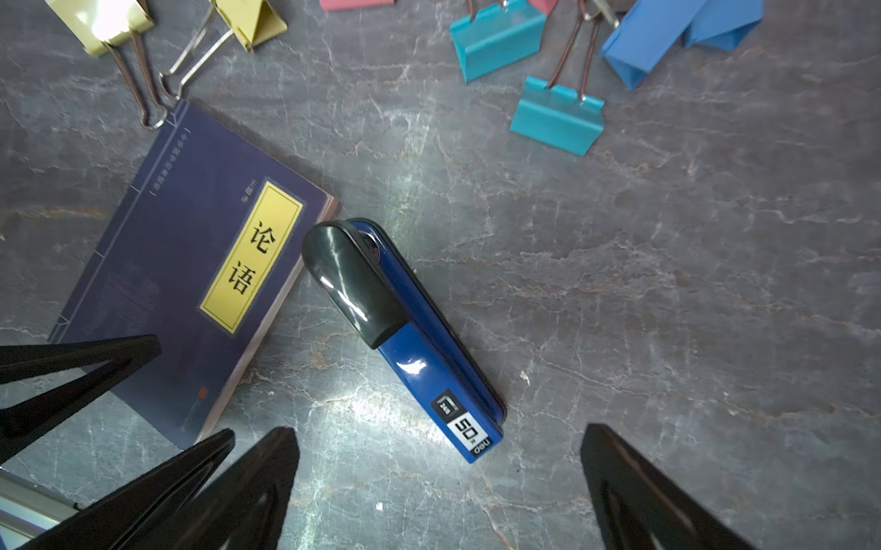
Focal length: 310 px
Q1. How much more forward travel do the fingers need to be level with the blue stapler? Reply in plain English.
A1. Something like 65mm.

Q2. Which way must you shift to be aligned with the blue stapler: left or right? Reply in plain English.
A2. That's left.

